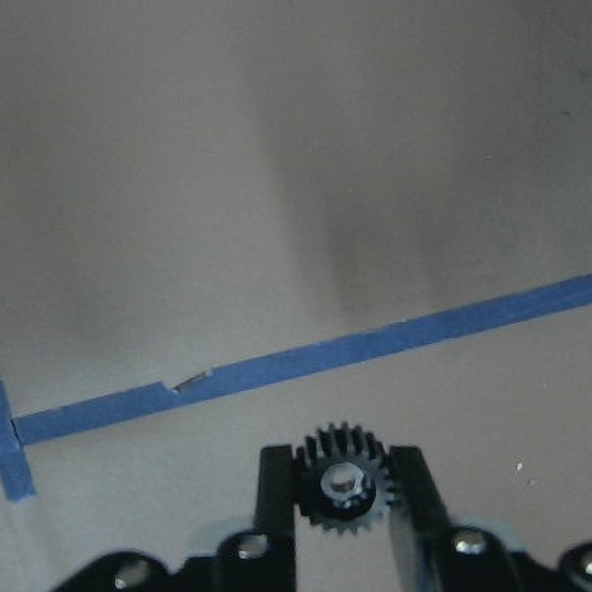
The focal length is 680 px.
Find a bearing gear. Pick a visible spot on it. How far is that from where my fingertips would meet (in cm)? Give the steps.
Where the fingertips would meet: at (340, 489), depth ≈ 16.0 cm
Bearing gear: at (343, 470), depth ≈ 13.9 cm
Ahead = object depth − fingertip depth = 13.9 − 16.0 = -2.1 cm
Right of the fingertips ≈ -0.1 cm
Down from the fingertips ≈ -1.2 cm
Total distance = √(ahead² + right² + down²) = √((-2.1)² + (-0.1)² + (-1.2)²) = 2.4 cm
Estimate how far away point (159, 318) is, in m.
0.219
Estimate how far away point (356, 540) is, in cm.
23.3
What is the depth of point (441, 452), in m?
0.231
